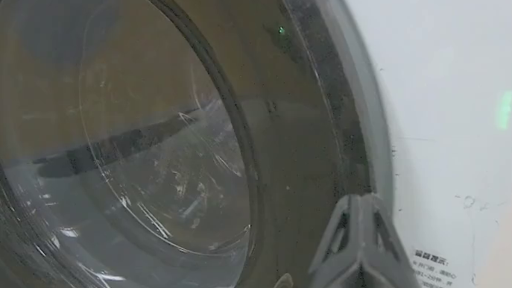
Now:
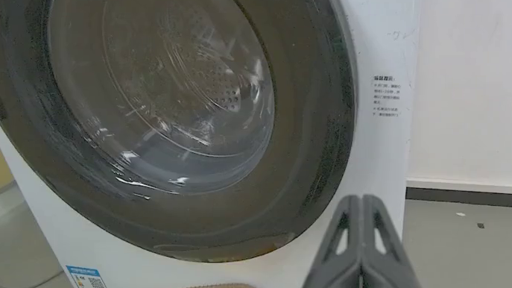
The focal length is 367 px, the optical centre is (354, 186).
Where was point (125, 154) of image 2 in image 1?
[62, 232]
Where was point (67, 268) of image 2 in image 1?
out of view
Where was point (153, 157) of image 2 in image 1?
[95, 240]
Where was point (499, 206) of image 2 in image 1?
out of view
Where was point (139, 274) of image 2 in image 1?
out of view
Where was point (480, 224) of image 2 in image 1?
out of view
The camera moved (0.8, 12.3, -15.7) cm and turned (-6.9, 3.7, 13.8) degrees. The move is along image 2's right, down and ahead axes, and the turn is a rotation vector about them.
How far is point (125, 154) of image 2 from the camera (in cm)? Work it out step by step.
In image 1: (62, 232)
Lens distortion: too large to triangulate
Estimated depth: about 52.6 cm
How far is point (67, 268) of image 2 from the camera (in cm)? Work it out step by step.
In image 1: out of view, so can't triangulate
Estimated depth: about 65.3 cm
